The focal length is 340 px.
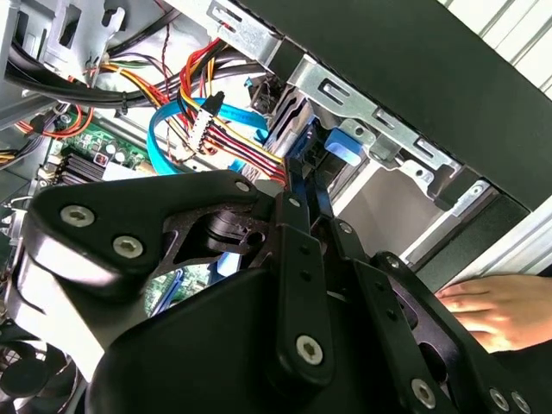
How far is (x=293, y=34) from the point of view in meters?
0.12

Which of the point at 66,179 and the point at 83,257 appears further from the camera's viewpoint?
the point at 66,179

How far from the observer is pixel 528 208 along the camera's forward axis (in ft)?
0.48

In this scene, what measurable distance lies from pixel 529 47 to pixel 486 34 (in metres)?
0.04

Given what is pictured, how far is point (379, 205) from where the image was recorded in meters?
0.25

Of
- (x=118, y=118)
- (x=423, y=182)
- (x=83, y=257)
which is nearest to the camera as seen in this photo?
(x=83, y=257)

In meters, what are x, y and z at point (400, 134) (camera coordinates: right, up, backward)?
(0.051, 0.028, -0.137)

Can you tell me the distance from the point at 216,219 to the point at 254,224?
1.3cm

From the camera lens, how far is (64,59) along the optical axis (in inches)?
8.75

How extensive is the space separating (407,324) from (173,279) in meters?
0.33

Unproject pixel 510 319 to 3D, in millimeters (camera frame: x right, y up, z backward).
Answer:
(252, -122, -361)

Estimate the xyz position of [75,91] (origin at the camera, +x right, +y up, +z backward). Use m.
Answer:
(-0.125, 0.071, -0.213)

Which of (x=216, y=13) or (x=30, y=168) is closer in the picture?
(x=216, y=13)

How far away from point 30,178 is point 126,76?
18.1 cm

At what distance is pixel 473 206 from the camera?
0.15 m

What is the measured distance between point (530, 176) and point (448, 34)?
0.07 metres

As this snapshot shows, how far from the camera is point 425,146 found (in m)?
0.14

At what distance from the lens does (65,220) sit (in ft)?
0.22

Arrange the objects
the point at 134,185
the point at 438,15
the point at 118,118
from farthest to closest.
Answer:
the point at 118,118
the point at 438,15
the point at 134,185

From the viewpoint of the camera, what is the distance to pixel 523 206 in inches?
5.84

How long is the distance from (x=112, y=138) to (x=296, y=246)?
0.853ft

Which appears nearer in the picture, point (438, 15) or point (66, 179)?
point (438, 15)

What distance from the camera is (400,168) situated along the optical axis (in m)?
0.16
